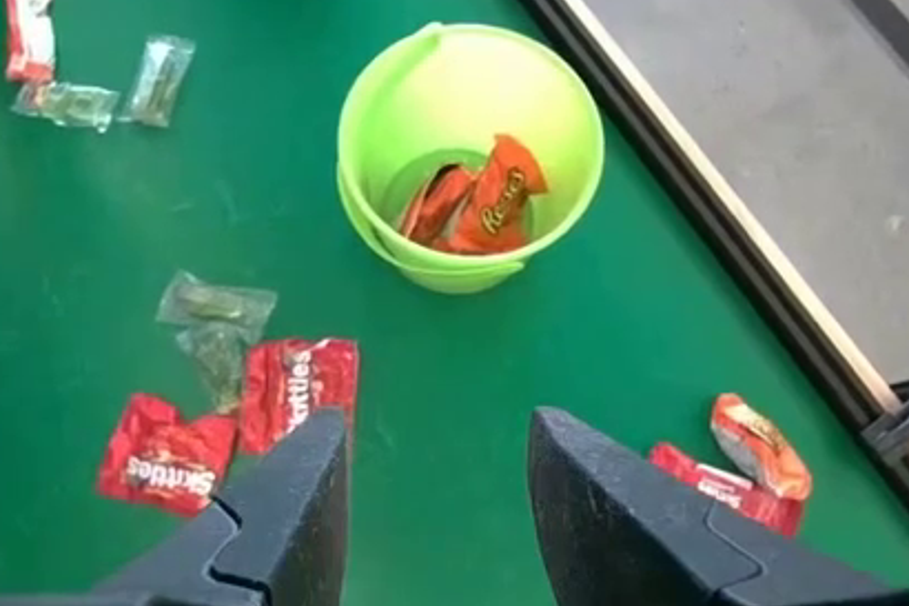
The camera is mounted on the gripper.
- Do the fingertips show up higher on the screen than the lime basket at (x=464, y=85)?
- no
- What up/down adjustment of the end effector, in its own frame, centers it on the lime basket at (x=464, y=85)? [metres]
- 0.037 m up
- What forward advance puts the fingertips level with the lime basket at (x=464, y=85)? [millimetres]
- about 383 mm
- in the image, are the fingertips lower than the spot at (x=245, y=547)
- no
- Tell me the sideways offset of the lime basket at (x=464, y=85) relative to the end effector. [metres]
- 0.038 m right
